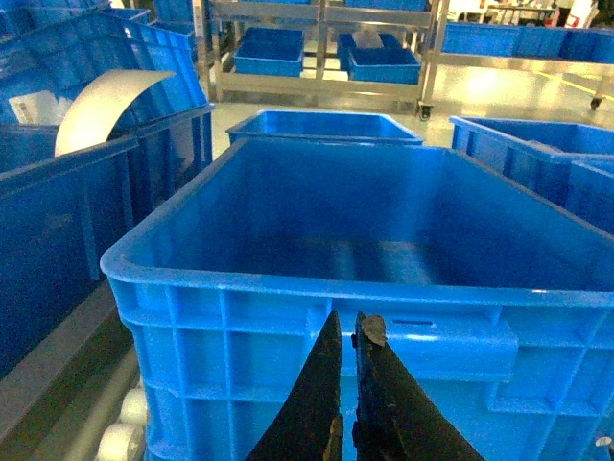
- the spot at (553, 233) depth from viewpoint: 32.1 centimetres
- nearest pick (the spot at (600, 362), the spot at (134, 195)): the spot at (600, 362)
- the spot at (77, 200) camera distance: 42.1 centimetres
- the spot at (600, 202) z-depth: 48.5 centimetres
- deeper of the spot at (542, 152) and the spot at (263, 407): the spot at (542, 152)
